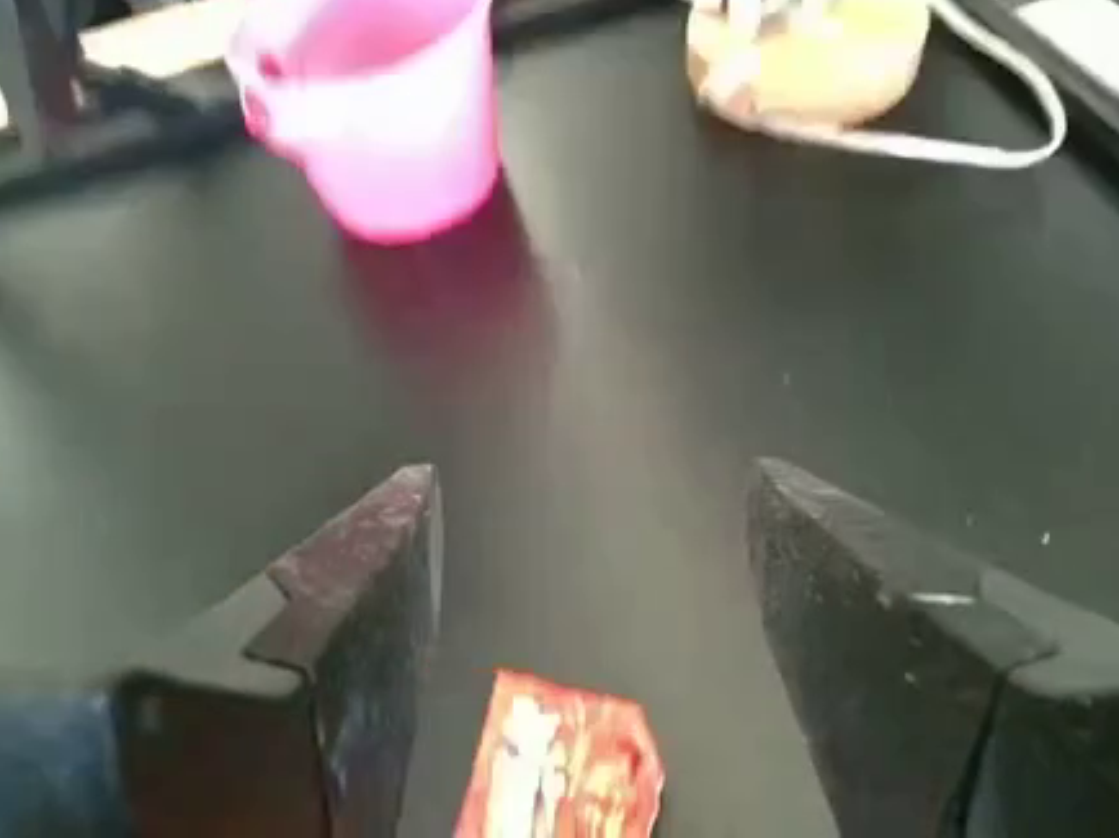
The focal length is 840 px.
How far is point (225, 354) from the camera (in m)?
0.459
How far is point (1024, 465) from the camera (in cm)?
34.6
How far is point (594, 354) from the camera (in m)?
0.417
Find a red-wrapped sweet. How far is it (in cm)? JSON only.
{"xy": [565, 761], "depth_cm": 29.6}
